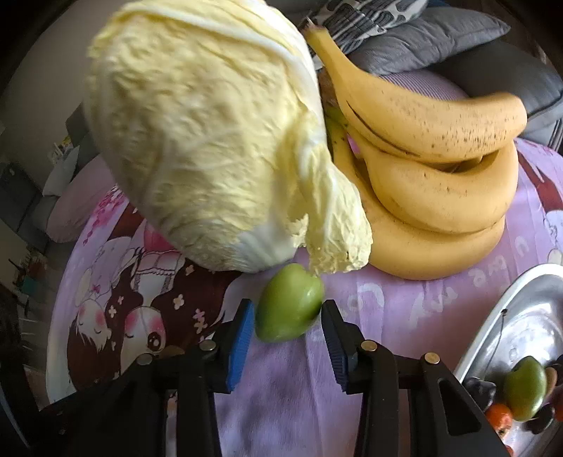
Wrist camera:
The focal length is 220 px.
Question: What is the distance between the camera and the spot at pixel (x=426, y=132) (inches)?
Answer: 2.9 inches

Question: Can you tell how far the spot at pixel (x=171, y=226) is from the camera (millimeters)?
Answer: 85 millimeters

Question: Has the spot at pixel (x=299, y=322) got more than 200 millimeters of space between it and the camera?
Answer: nope

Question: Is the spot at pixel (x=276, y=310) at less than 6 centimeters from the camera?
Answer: nope

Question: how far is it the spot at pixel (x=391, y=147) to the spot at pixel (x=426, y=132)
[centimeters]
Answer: 2.0 centimeters

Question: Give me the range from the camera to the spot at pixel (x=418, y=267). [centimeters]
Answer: 11.6 centimeters

